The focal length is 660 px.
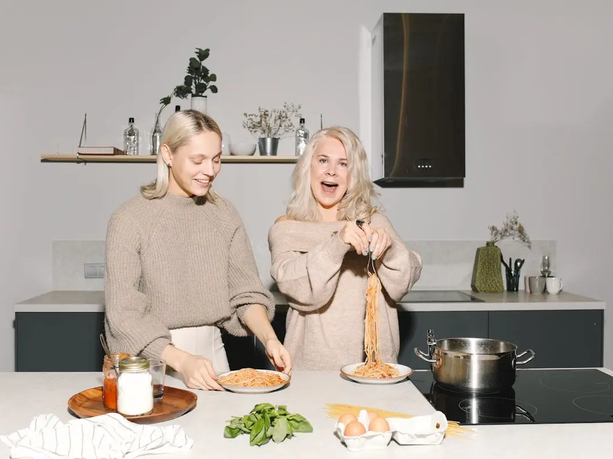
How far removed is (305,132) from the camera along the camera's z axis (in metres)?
3.84

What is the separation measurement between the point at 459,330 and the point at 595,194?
140cm

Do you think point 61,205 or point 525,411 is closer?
point 525,411

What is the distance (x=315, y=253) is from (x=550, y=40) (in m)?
2.72

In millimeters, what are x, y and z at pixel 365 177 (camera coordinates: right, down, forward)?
(221, -194, 2479)

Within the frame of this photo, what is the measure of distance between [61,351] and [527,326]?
241 centimetres

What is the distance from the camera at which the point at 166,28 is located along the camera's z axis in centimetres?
391

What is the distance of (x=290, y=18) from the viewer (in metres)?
3.96

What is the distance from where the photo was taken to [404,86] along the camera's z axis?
11.8 feet

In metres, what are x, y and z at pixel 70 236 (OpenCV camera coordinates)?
(-1.40, 0.04, 3.91)

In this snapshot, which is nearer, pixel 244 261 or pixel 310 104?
pixel 244 261

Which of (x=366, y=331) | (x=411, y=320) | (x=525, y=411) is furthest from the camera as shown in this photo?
(x=411, y=320)

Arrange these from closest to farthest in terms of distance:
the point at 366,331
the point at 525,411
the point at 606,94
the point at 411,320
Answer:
1. the point at 525,411
2. the point at 366,331
3. the point at 411,320
4. the point at 606,94

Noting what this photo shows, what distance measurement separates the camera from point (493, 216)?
4076 millimetres

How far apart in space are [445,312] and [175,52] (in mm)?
2157

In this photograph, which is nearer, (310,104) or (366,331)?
(366,331)

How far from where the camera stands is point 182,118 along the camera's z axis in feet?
6.55

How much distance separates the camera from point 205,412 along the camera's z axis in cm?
157

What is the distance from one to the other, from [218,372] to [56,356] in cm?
158

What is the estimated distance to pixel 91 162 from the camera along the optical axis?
3.91 m

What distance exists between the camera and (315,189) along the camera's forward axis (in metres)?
2.47

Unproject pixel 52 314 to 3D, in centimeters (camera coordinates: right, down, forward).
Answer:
(-130, 44, 336)

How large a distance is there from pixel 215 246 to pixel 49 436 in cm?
97
